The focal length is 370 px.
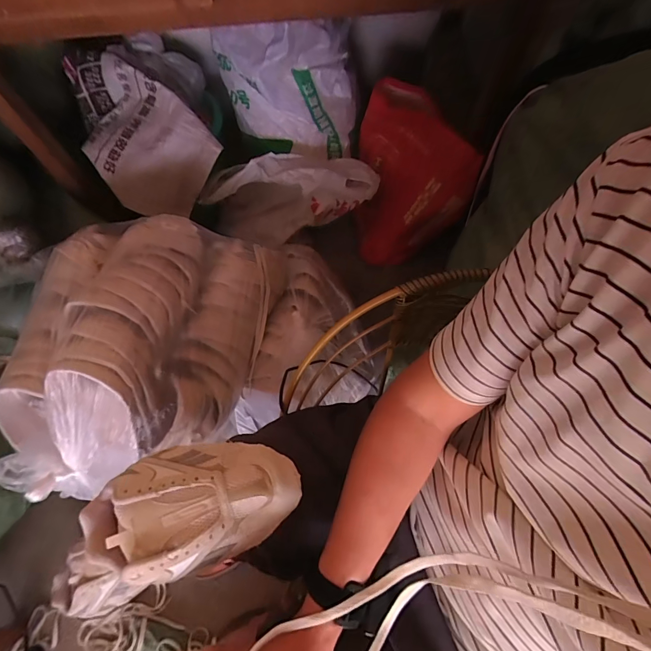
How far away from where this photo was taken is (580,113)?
16.42 inches

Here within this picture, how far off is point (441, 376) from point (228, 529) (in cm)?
28.5

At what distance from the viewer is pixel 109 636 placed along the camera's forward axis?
0.771 meters

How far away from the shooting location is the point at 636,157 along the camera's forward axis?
0.669 ft

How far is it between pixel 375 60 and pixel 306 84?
248 mm

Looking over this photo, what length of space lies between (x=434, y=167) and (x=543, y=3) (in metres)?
0.337

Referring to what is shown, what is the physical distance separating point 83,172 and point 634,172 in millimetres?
1074

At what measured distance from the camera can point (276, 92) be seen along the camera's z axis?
0.910 m

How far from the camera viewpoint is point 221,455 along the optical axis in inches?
17.39

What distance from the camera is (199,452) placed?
452mm

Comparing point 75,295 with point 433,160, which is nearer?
point 75,295

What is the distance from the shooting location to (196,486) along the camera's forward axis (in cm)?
40.6

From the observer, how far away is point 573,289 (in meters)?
0.222

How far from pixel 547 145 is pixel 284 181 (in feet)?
2.069

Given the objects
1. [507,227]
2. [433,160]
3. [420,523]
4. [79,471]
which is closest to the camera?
[420,523]

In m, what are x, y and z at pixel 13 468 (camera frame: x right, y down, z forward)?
(-0.483, 0.222, 0.566)

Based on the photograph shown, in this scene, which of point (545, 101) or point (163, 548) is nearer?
point (163, 548)

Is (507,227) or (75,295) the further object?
(75,295)

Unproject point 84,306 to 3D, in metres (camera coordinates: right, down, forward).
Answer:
(-0.381, -0.030, 0.579)

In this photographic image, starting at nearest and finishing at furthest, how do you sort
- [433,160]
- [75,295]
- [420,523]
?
[420,523] → [75,295] → [433,160]

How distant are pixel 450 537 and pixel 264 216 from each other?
940mm

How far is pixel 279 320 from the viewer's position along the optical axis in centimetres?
78.9

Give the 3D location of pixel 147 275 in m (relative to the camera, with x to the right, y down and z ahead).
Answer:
(-0.312, -0.087, 0.640)
